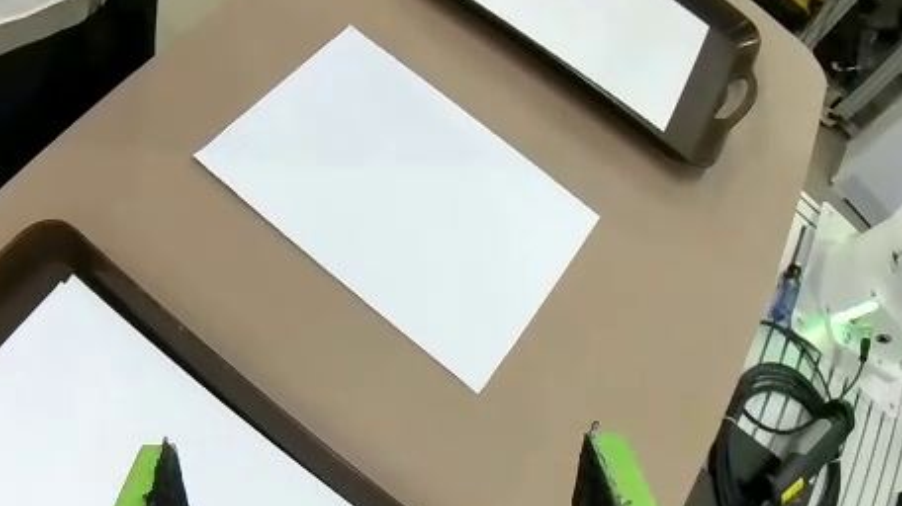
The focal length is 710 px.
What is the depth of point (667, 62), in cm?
73.3
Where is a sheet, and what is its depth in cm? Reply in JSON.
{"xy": [598, 16], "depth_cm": 73.9}
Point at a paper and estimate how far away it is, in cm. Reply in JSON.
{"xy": [378, 178], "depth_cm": 59.9}
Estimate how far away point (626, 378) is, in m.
0.56
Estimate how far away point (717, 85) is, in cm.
73.6
